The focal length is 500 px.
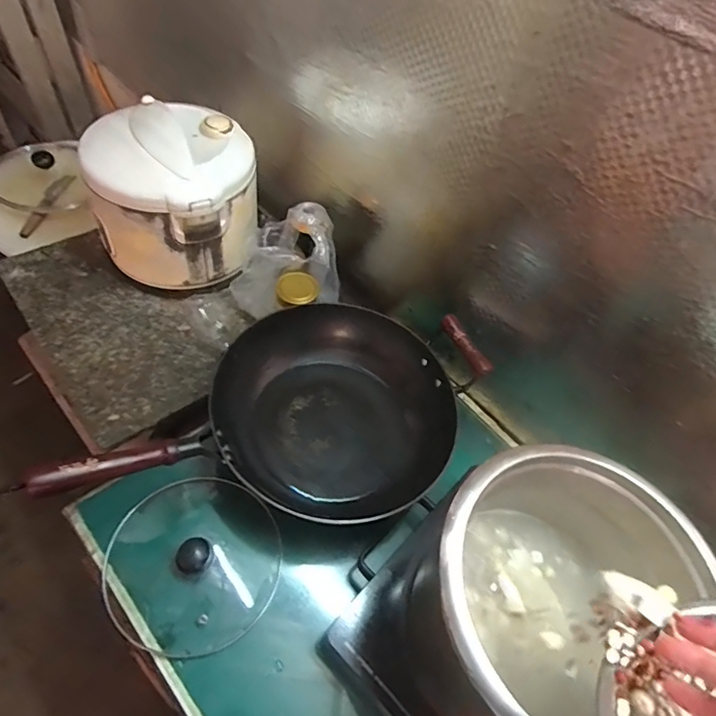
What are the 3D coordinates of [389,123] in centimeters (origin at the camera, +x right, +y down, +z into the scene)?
(4.5, -34.3, 73.0)

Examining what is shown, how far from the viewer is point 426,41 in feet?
2.059

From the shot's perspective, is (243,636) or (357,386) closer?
(243,636)

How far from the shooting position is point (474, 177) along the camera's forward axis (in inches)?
26.26

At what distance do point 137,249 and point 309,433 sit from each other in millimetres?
425

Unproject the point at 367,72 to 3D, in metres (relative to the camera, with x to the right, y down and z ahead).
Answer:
(0.014, -0.409, 0.716)

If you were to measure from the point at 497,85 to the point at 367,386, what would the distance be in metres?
0.445

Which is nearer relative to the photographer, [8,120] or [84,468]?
[84,468]

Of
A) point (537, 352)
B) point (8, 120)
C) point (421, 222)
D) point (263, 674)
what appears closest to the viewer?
point (263, 674)

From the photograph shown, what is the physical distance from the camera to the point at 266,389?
777 millimetres

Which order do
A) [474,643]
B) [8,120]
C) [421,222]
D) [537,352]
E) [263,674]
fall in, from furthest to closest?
[8,120], [421,222], [537,352], [263,674], [474,643]

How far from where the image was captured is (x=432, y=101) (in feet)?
2.196

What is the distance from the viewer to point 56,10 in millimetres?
1405

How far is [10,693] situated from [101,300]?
1074 mm

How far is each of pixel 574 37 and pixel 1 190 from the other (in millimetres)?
1128

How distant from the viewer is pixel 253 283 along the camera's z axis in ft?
2.908

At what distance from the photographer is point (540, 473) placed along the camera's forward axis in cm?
59.3

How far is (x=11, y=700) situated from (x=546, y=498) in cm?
142.4

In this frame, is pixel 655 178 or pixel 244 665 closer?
pixel 655 178

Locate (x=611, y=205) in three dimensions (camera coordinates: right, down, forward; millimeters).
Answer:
(285, -172, 563)

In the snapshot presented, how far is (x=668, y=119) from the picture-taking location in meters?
0.470

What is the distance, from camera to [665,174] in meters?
0.494

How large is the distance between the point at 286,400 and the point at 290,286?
18.2 cm
